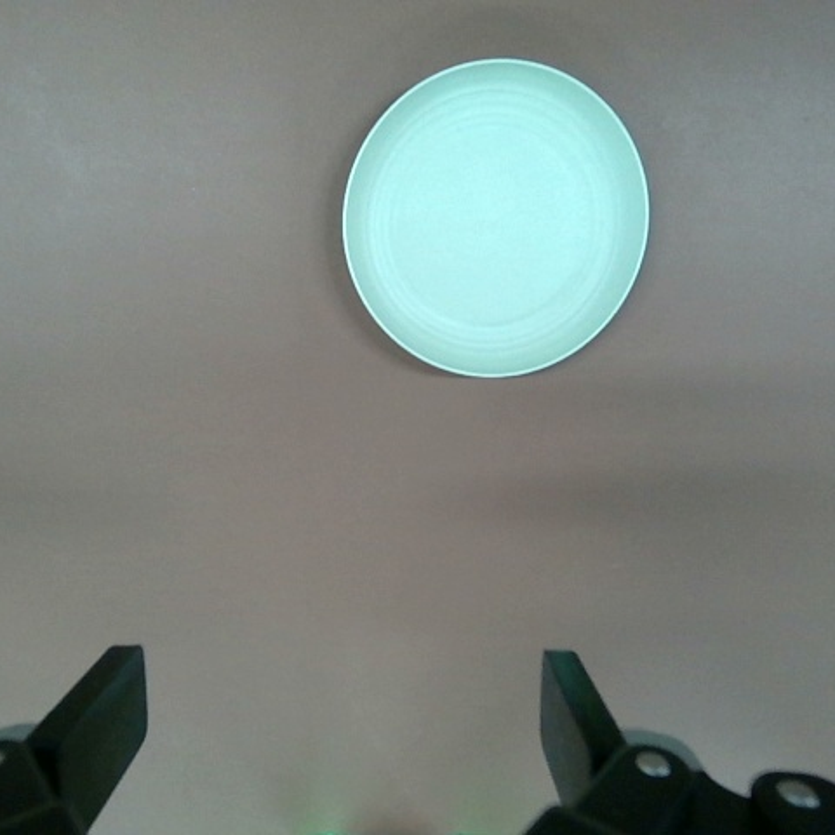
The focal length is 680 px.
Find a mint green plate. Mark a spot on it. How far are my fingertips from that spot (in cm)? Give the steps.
Where the fingertips would meet: pixel (349, 665), depth: about 16.4 cm
Mint green plate: pixel (496, 204), depth: about 50.0 cm
Ahead = object depth - fingertip depth = 50.0 - 16.4 = 33.6 cm
Right of the fingertips: about 8.7 cm
Down from the fingertips: about -22.0 cm
Distance = sqrt(ahead^2 + right^2 + down^2) = sqrt(33.6^2 + 8.7^2 + (-22.0)^2) = 41.1 cm
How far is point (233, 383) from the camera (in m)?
0.540
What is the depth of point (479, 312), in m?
0.519
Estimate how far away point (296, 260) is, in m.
0.517
